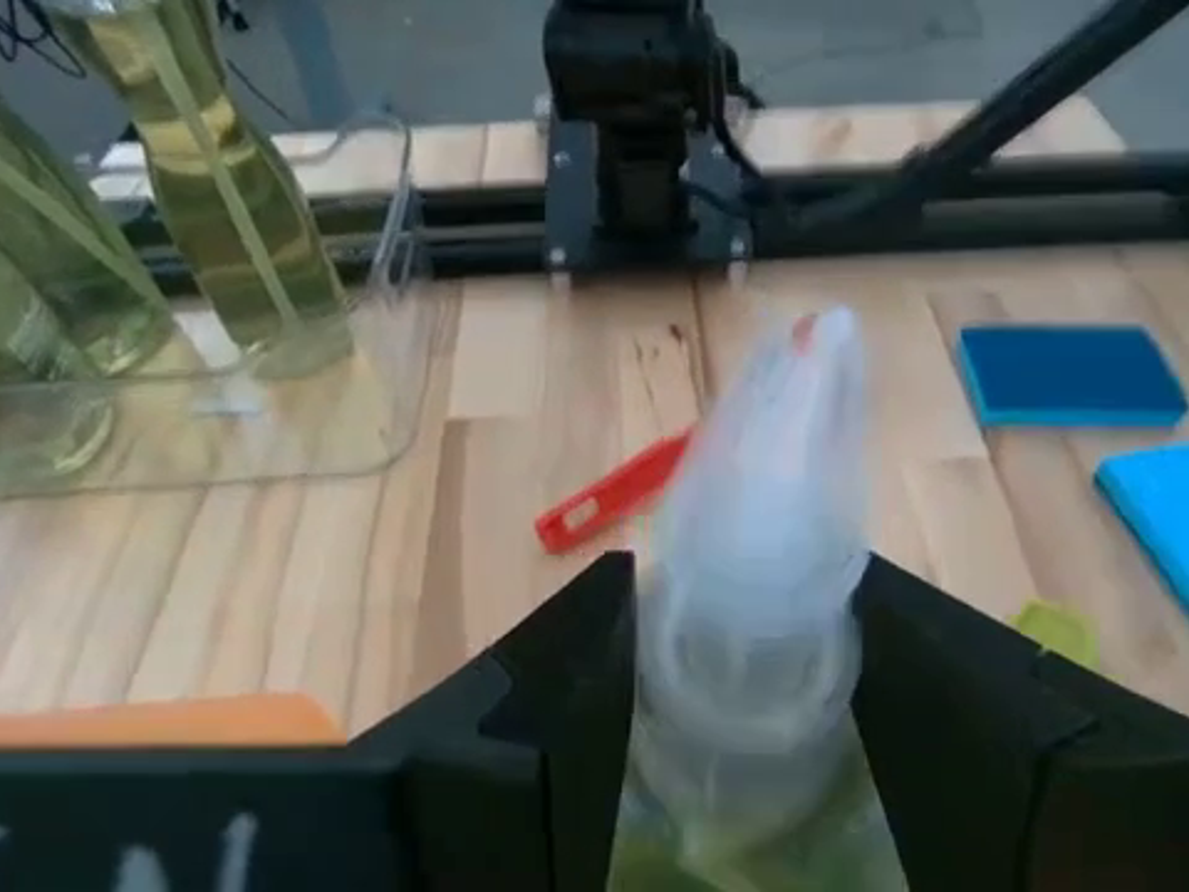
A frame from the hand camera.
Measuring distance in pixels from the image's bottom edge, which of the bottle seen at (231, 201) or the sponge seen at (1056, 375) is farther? the bottle
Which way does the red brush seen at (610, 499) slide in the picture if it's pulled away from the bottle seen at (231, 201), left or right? right
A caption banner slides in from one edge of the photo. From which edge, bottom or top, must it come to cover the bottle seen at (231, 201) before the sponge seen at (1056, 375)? top
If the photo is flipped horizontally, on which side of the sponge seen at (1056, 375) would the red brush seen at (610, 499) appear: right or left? right
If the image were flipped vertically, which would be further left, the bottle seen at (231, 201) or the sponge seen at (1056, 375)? the bottle
